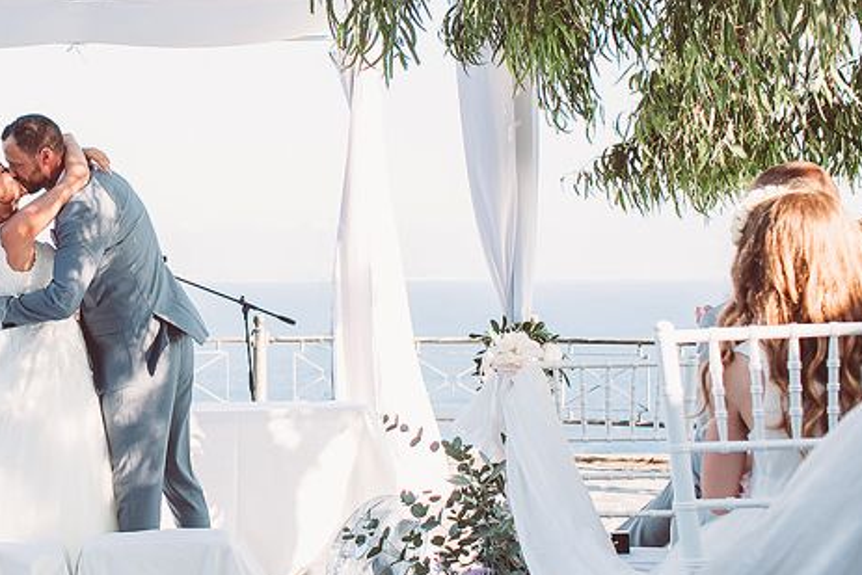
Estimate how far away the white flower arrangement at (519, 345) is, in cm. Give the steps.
Endpoints: (477, 354), (563, 354)
Actual size ≈ 17.7 cm
Size in the image = 563 - 477 = 86 px
Focal length ≈ 1710 px
Distance from the camera = focal length × actual size / size in the image = 1710 × 17.7 / 86 = 351.9 cm
